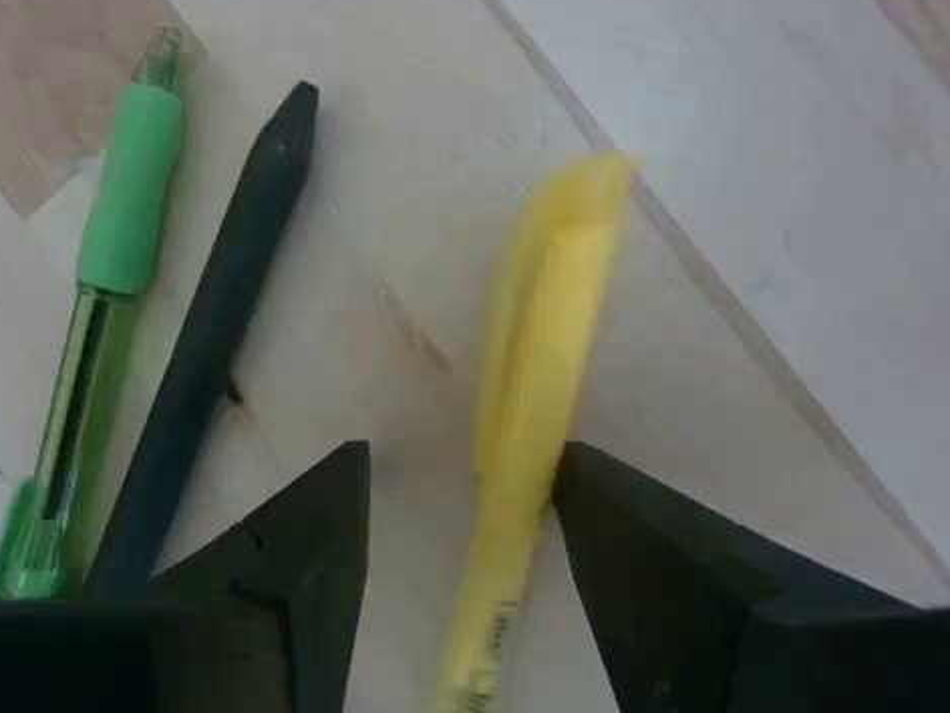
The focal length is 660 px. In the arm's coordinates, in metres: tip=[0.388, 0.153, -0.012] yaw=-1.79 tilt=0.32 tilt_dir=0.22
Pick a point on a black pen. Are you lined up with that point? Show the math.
Black pen: at (272, 178)
Going straight down, the gripper lands at: (470, 468)
Offset right in the image ≈ -0.032 m
Offset up in the image ≈ 0.047 m
Image right, in the arm's axes = (cos(yaw), sin(yaw)) = (cos(-1.79), sin(-1.79)) = (-0.217, -0.976)
Image up, in the arm's axes = (-sin(yaw), cos(yaw)) = (0.976, -0.217)
Move = offset right · image right + offset up · image up = -0.032 · (-0.217, -0.976) + 0.047 · (0.976, -0.217) = (0.053, 0.021) m
Target = tip + move = (0.388, 0.153) + (0.053, 0.021) = (0.441, 0.174) m
Distance to move = √(0.053² + 0.021²) = 0.057 m
Lined up (within 0.02 m)? 0.057 ≥ 0.02, so no
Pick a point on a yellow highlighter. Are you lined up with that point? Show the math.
Yellow highlighter: at (550, 287)
Going straight down, the gripper lands at: (470, 468)
Offset right in the image ≈ 0.012 m
Offset up in the image ≈ 0.030 m
Image right, in the arm's axes = (cos(yaw), sin(yaw)) = (cos(-1.79), sin(-1.79)) = (-0.217, -0.976)
Image up, in the arm's axes = (-sin(yaw), cos(yaw)) = (0.976, -0.217)
Move = offset right · image right + offset up · image up = 0.012 · (-0.217, -0.976) + 0.030 · (0.976, -0.217) = (0.027, -0.018) m
Target = tip + move = (0.388, 0.153) + (0.027, -0.018) = (0.415, 0.135) m
Distance to move = √(0.027² + (-0.018)²) = 0.032 m
Lined up (within 0.02 m)? 0.032 ≥ 0.02, so no
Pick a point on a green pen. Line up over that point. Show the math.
Green pen: at (125, 222)
Going straight down, the gripper lands at: (470, 468)
Offset right in the image ≈ -0.056 m
Offset up in the image ≈ 0.041 m
Image right, in the arm's axes = (cos(yaw), sin(yaw)) = (cos(-1.79), sin(-1.79)) = (-0.217, -0.976)
Image up, in the arm's axes = (-sin(yaw), cos(yaw)) = (0.976, -0.217)
Move = offset right · image right + offset up · image up = -0.056 · (-0.217, -0.976) + 0.041 · (0.976, -0.217) = (0.052, 0.046) m
Target = tip + move = (0.388, 0.153) + (0.052, 0.046) = (0.440, 0.199) m
Distance to move = √(0.052² + 0.046²) = 0.069 m
Already lined up (within 0.02 m)? 0.069 ≥ 0.02, so no
